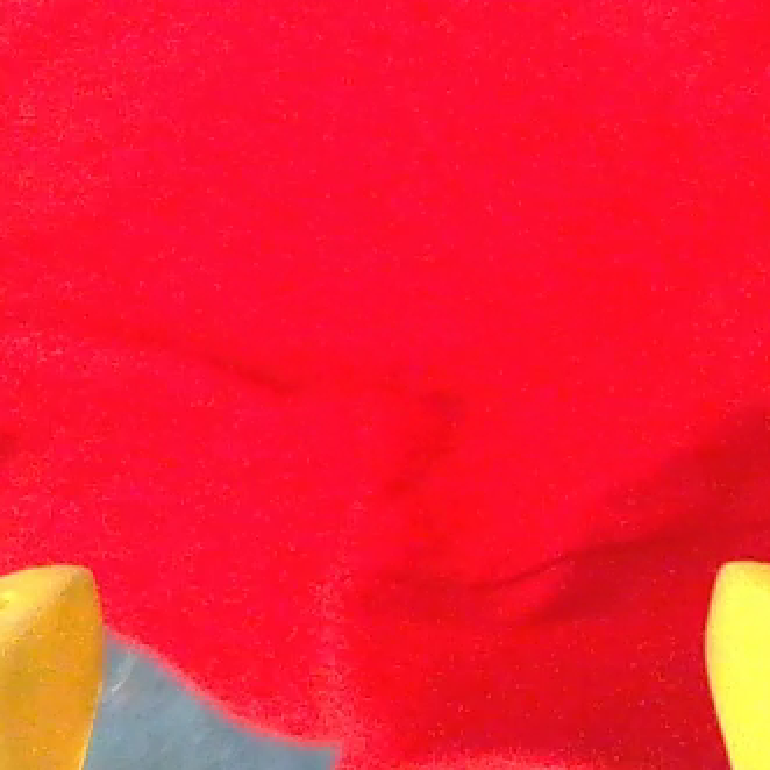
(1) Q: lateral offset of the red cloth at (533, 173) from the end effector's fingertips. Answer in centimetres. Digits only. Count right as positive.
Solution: 3.6
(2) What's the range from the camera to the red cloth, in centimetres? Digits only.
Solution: 24.9
